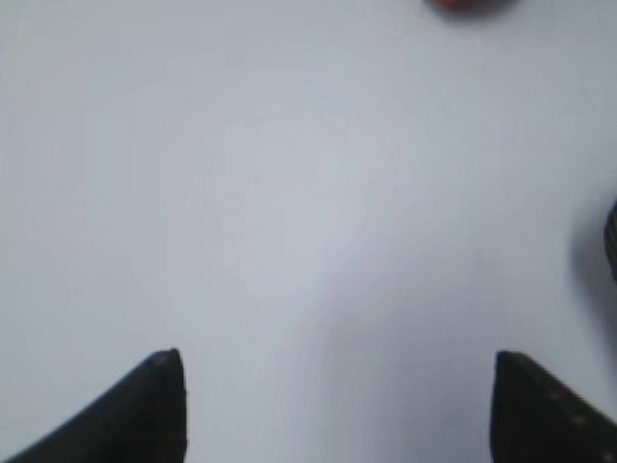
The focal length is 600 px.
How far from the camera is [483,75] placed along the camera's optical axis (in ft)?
1.289

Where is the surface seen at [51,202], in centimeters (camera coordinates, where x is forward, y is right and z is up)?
(42.0, -17.5, 2.0)

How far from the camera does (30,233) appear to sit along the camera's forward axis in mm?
419

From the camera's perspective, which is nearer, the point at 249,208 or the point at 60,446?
the point at 60,446

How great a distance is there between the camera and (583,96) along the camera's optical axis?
15.10 inches

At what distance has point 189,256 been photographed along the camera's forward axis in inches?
15.91

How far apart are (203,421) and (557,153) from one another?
284 millimetres

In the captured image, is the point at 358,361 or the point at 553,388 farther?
the point at 358,361

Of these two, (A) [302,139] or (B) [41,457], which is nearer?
(B) [41,457]

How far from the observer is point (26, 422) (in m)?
0.406

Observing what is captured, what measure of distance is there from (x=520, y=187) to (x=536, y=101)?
2.25 inches

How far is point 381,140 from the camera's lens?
1.301ft

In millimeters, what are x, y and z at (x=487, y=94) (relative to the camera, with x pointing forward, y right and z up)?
(391, 116, 89)

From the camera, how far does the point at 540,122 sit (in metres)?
0.385

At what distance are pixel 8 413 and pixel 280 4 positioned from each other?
328 millimetres

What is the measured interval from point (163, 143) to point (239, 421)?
0.628 ft

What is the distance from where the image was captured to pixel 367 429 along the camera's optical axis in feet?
1.245

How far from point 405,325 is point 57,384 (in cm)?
23.2

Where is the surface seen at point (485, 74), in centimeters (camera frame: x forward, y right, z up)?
(39.3, 11.6, 10.2)

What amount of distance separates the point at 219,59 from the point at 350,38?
0.090 m

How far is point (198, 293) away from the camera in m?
0.401
